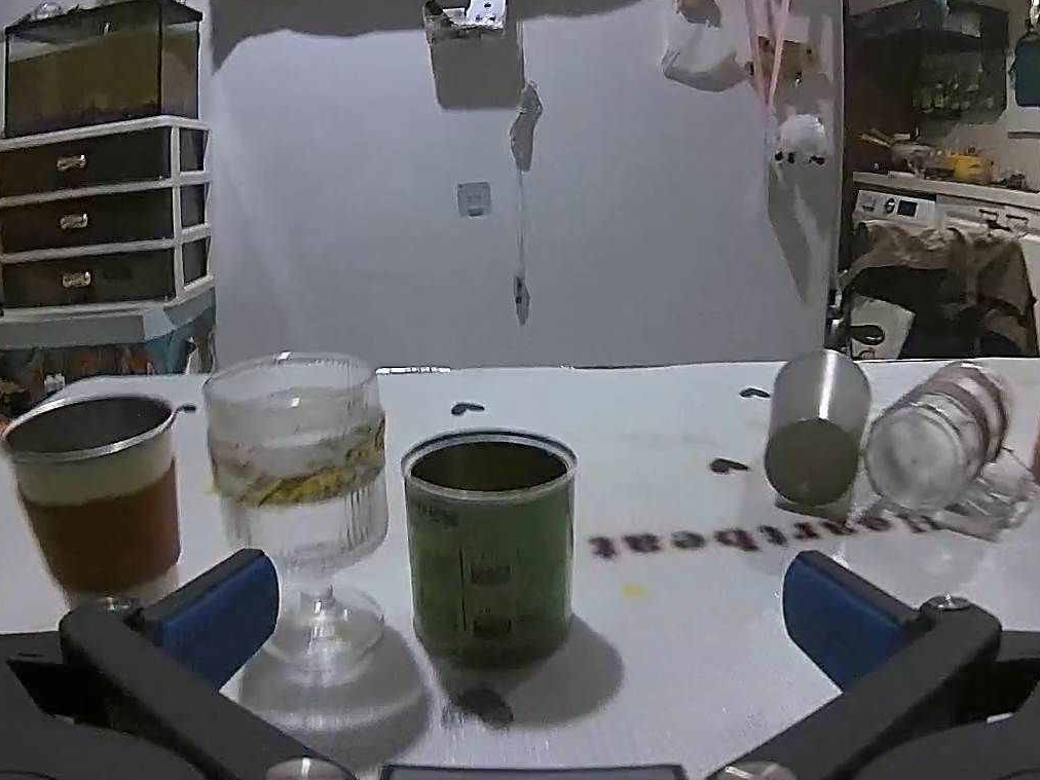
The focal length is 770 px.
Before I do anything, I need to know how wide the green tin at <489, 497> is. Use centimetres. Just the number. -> 6.5
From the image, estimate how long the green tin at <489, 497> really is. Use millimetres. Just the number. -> 102
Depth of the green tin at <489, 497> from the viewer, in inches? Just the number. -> 11.2
